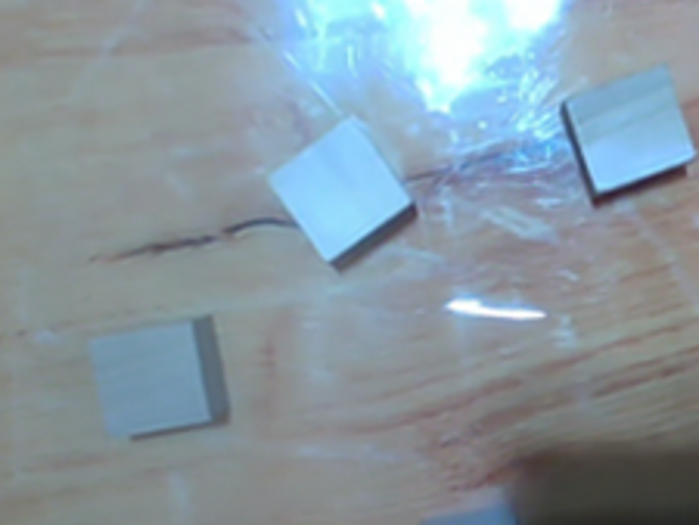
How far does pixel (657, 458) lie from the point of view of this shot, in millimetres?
The camera is 419mm from pixel (657, 458).

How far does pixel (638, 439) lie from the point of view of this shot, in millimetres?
The camera is 420mm from pixel (638, 439).

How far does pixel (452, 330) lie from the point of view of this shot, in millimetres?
The camera is 424mm from pixel (452, 330).

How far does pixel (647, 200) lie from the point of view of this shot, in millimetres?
The camera is 416mm from pixel (647, 200).

